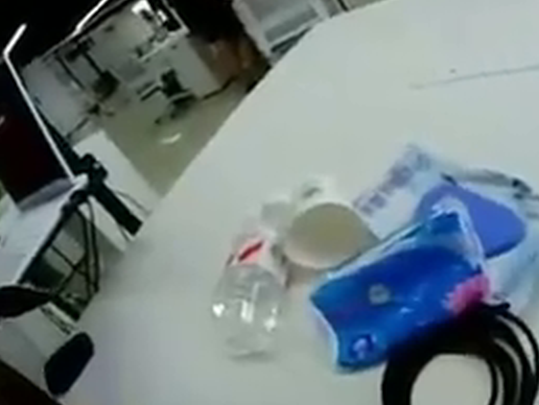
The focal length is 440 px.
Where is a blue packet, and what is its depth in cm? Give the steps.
Location: (420, 276)
Opposite edges: (328, 333), (479, 240)
Size in the image = √((479 - 328)² + (333 - 240)²) = 177 px
True size ≈ 13.9 cm
Distance from the camera = focal length × true size / size in the image = 440 × 13.9 / 177 = 34.6 cm
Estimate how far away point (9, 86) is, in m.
0.512
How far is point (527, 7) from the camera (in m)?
0.630
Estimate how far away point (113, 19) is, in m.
4.647
